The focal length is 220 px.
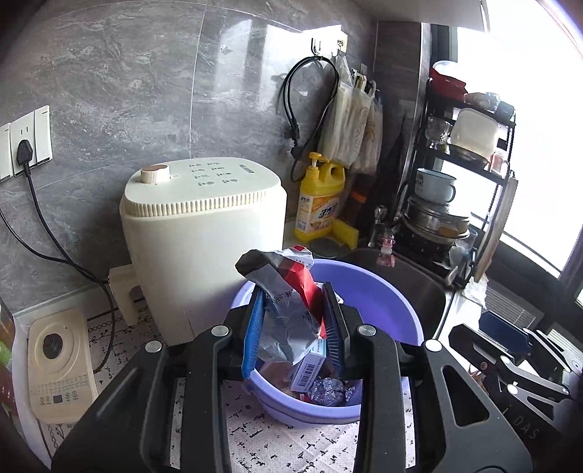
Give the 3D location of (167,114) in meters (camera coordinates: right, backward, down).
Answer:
(-0.208, -0.297, -0.201)

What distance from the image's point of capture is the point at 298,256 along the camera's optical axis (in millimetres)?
128

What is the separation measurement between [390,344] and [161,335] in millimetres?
348

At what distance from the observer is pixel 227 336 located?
0.247ft

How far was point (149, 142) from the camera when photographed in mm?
297

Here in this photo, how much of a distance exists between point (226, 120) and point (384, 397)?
17.75 inches

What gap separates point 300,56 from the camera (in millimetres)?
408

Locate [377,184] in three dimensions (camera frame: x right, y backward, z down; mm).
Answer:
(276, -668, -157)

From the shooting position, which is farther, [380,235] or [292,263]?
[380,235]

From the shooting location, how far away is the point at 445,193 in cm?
53.9

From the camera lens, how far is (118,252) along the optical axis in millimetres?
328

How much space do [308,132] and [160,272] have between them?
0.477 metres

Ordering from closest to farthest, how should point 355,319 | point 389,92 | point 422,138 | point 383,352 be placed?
point 383,352 → point 355,319 → point 422,138 → point 389,92

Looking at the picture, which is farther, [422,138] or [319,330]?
[422,138]

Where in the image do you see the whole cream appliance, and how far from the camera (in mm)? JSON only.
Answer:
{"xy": [200, 240], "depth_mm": 195}

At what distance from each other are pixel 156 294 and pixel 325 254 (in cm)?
43.8

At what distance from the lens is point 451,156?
0.496m

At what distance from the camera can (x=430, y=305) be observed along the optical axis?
0.514 metres

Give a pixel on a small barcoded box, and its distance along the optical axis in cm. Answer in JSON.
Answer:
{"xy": [309, 371], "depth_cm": 21.8}

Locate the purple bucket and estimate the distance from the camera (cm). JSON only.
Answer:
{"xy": [386, 309], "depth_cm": 24.4}

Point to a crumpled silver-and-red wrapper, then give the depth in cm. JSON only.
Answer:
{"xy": [288, 294], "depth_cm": 11.1}

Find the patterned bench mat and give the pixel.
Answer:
(262, 444)
